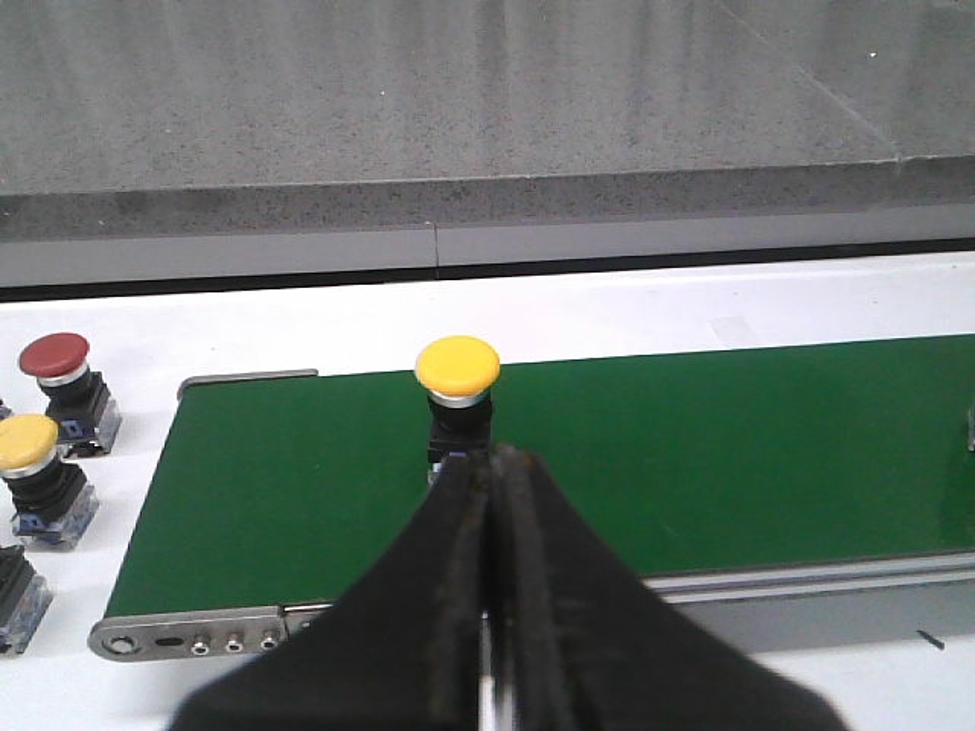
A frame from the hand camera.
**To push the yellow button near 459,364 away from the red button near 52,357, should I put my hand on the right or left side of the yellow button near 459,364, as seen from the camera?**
left

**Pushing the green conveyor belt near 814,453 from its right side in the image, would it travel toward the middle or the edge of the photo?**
the middle

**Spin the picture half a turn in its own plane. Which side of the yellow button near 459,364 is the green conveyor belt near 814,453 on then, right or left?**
left

